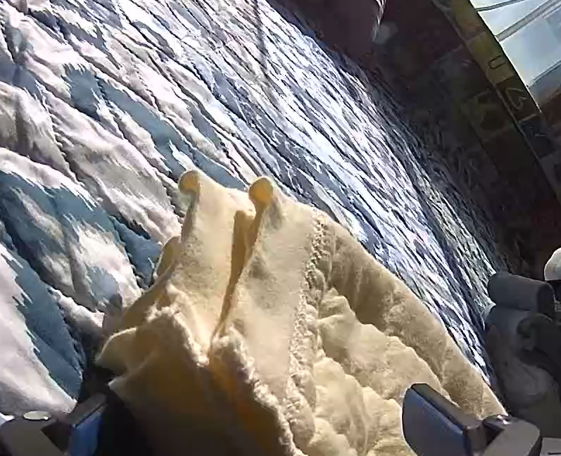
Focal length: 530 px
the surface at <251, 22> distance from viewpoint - 61.9cm.
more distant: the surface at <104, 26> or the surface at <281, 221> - The surface at <104, 26>.
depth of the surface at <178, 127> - 26.7cm.
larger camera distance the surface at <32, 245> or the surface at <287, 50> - The surface at <287, 50>.
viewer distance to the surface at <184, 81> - 31.5cm.
